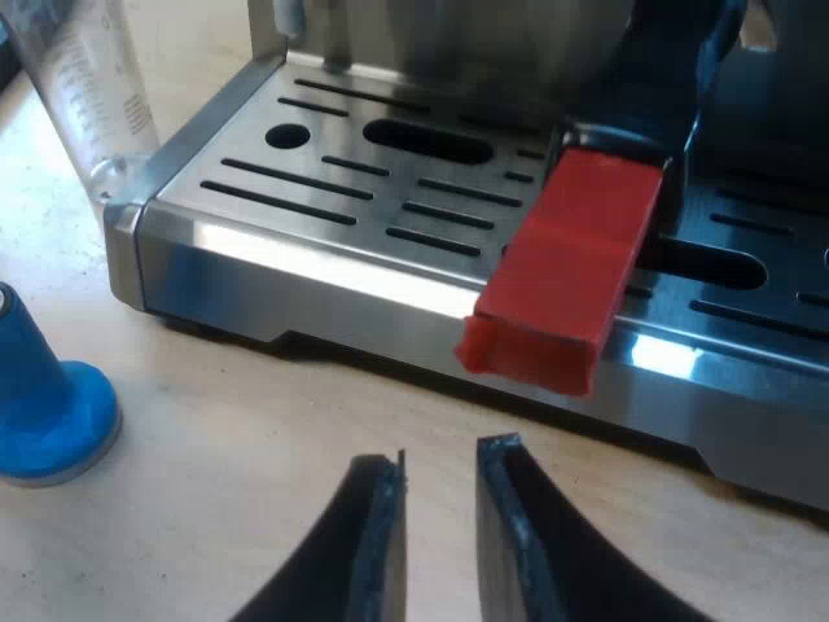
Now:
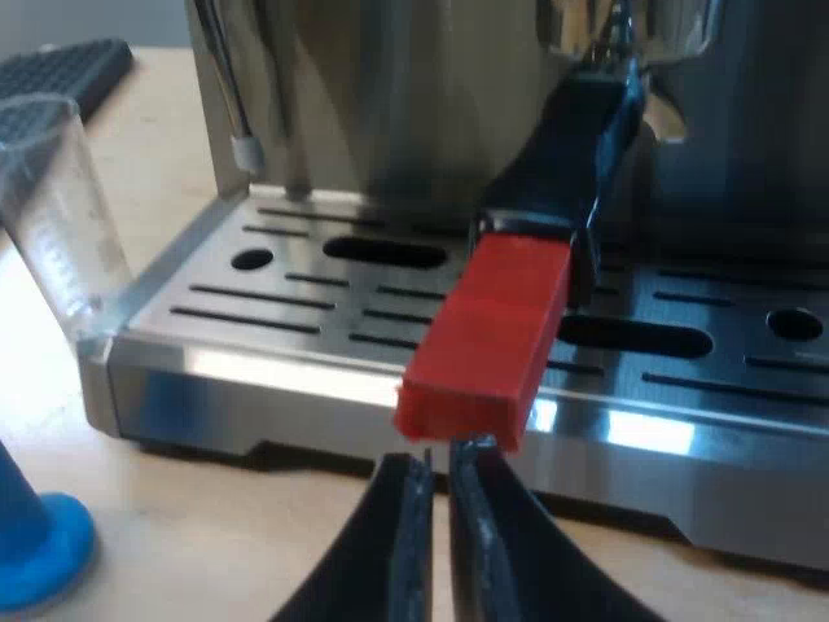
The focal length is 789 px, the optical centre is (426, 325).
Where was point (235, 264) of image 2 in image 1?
[269, 140]
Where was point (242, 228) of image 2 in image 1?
[278, 100]
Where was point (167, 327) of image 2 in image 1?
[197, 201]
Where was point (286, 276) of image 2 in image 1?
[324, 159]
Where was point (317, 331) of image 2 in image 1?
[354, 222]
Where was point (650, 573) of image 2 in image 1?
[669, 498]
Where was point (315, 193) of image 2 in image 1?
[355, 68]
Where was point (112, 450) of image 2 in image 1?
[135, 322]
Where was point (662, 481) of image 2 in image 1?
[697, 413]
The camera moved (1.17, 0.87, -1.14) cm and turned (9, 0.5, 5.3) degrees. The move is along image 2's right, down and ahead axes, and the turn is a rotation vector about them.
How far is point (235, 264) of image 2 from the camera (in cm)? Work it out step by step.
Match in image 1: (269, 140)
Lens distortion: small
Without the rotation = (269, 140) rotated by (-9, -0.5, -5.3) degrees = (255, 282)
Shift in x = 255 − 235 = 20 px
Pixels from centre = 255 − 426 = -171 px
Depth = (focal length × move right − pixels from centre × move ahead) ÷ shift = (789 × 1.17 − (-171) × (-1.14)) ÷ 20 = (923.13 − 194.94) ÷ 20 = 728.19 ÷ 20 = 36.4 cm
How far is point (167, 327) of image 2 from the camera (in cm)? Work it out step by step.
Match in image 1: (197, 201)
Lens distortion: small
Without the rotation = (197, 201) rotated by (-9, -0.5, -5.3) degrees = (187, 347)
Shift in x = 187 − 167 = 20 px
Pixels from centre = 187 − 426 = -239 px
Depth = (focal length × move right − pixels from centre × move ahead) ÷ shift = (789 × 1.17 − (-239) × (-1.14)) ÷ 20 = (923.13 − 272.46) ÷ 20 = 650.67 ÷ 20 = 32.5 cm
